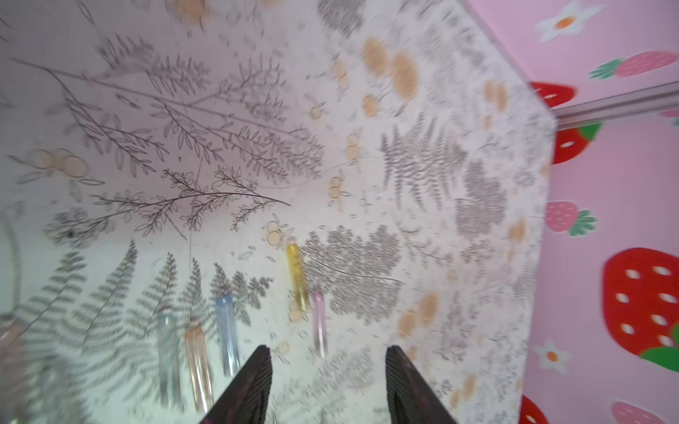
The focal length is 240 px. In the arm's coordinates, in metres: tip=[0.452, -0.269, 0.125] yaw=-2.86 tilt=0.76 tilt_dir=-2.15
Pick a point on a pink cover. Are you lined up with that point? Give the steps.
Pink cover: at (320, 323)
Going straight down, the gripper lands at: (260, 299)
Error right in the image ≈ 0.048 m
Error up in the image ≈ -0.027 m
Image right, in the arm's axes = (cos(yaw), sin(yaw)) = (cos(-2.86), sin(-2.86)) = (-0.961, -0.278)
Image up, in the arm's axes = (-sin(yaw), cos(yaw)) = (0.278, -0.961)
Move = error right * image right + error up * image up = 0.048 * (-0.961, -0.278) + (-0.027) * (0.278, -0.961) = (-0.054, 0.013) m
Target = tip + move = (0.452, -0.269) + (-0.054, 0.013) = (0.398, -0.256) m
Distance to move = sqrt((-0.054)^2 + 0.013^2) = 0.056 m
Lined up (within 0.02 m)? 0.056 >= 0.02, so no
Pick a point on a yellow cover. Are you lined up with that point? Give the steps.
Yellow cover: at (297, 275)
Going straight down, the gripper lands at: (260, 299)
Error right in the image ≈ 0.026 m
Error up in the image ≈ 0.012 m
Image right, in the arm's axes = (cos(yaw), sin(yaw)) = (cos(-2.86), sin(-2.86)) = (-0.961, -0.278)
Image up, in the arm's axes = (-sin(yaw), cos(yaw)) = (0.278, -0.961)
Move = error right * image right + error up * image up = 0.026 * (-0.961, -0.278) + 0.012 * (0.278, -0.961) = (-0.022, -0.019) m
Target = tip + move = (0.452, -0.269) + (-0.022, -0.019) = (0.430, -0.288) m
Distance to move = sqrt((-0.022)^2 + (-0.019)^2) = 0.029 m
Lined up (within 0.02 m)? 0.029 >= 0.02, so no
